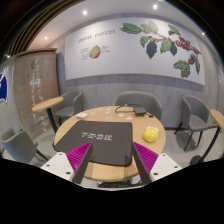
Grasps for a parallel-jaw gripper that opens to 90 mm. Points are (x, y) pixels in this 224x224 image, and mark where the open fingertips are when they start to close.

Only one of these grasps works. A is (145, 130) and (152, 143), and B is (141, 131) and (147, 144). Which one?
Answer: A

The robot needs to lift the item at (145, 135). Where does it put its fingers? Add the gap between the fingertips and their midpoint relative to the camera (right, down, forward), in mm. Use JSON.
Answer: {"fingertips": [[140, 133], [160, 137]], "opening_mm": 84, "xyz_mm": [156, 97, 323]}

